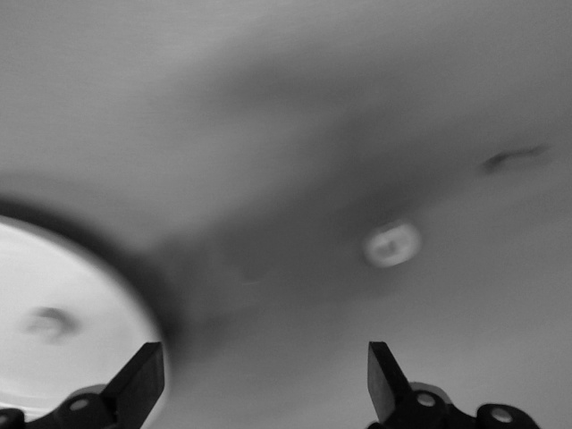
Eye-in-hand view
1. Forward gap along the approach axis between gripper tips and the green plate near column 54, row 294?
4.9 centimeters
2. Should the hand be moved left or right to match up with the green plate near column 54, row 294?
left
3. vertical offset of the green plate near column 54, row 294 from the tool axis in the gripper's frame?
1.0 centimeters up
